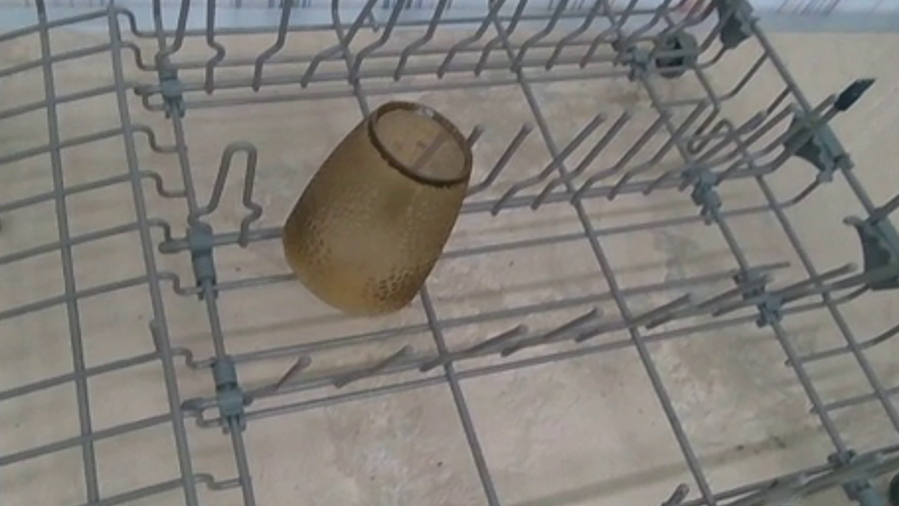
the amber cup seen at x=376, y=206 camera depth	32.5 centimeters
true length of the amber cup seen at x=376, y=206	9.8 centimeters
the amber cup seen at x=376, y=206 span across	6.7 centimeters
